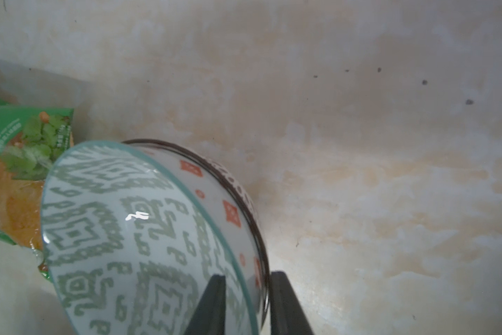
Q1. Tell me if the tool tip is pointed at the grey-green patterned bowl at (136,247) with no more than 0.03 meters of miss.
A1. No

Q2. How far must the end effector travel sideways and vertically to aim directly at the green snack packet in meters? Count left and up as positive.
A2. +0.157, +0.018

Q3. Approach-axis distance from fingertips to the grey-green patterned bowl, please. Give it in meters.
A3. 0.027

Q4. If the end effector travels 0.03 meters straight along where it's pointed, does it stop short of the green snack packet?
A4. Yes

